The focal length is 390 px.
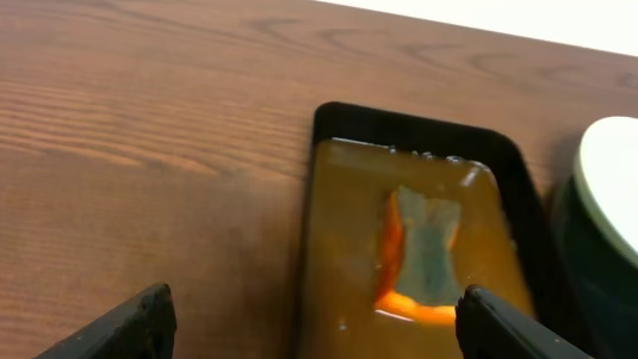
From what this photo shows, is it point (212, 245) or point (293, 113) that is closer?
point (212, 245)

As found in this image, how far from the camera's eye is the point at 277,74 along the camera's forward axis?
42.3 centimetres

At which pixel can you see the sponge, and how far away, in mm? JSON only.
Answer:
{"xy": [421, 249], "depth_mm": 290}

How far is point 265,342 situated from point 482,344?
0.599ft

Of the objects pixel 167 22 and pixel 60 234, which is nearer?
pixel 60 234

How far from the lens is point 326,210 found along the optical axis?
31.2cm

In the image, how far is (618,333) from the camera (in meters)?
0.286

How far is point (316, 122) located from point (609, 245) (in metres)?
0.280

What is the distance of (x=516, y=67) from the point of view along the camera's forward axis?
0.532m

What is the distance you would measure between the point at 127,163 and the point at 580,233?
1.285 ft

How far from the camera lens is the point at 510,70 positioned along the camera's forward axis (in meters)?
0.522

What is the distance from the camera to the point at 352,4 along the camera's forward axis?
1.824ft

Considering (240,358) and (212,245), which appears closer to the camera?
(240,358)

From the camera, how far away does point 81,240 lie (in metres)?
0.262

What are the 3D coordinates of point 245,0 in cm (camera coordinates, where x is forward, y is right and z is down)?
(51.8, -10.1, -24.4)

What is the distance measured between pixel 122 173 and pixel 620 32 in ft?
2.363

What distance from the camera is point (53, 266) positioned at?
0.248 m

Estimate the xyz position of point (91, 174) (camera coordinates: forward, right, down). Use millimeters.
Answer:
(297, -177, -4)
